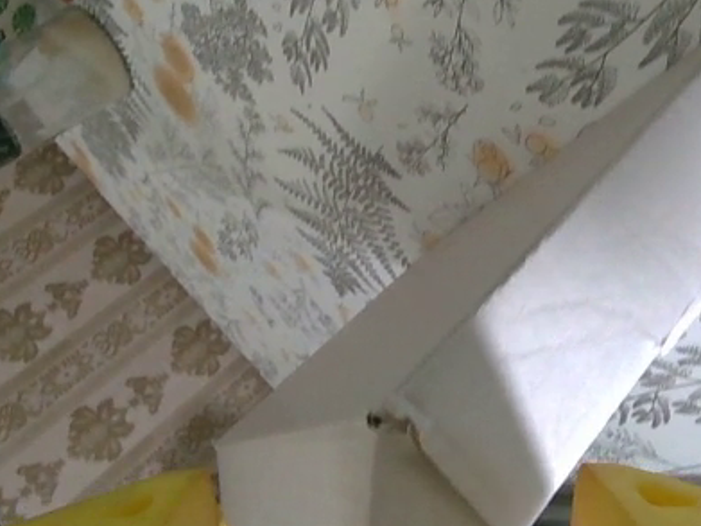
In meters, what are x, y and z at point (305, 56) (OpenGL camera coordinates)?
(-0.019, 0.089, -0.300)

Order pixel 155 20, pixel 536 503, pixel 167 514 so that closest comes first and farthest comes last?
pixel 167 514, pixel 536 503, pixel 155 20

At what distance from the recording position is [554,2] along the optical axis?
0.189m

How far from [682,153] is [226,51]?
26.9cm

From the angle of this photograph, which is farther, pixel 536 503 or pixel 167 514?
pixel 536 503

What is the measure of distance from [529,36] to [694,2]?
0.053 meters

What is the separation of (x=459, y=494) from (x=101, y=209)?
2.671 feet

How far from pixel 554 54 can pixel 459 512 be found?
0.479 ft

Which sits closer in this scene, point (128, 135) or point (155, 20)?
point (155, 20)

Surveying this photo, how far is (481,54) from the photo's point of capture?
0.223m

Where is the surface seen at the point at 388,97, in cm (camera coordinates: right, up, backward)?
(1.5, 6.6, -27.6)

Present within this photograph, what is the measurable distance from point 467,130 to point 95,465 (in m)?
0.654

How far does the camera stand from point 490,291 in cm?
10.7

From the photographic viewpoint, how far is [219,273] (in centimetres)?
62.6

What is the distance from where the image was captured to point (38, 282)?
80.5 centimetres

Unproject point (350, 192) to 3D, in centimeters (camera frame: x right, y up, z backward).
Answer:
(0.0, 3.5, -35.0)

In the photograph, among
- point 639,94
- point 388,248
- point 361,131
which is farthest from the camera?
point 388,248

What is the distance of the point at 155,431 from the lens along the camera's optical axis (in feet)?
2.587

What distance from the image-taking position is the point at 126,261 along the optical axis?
83.6cm

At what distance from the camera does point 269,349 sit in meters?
0.665

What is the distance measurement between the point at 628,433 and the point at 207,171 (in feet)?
1.034

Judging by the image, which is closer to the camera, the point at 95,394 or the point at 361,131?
the point at 361,131

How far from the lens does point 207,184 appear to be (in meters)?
0.499
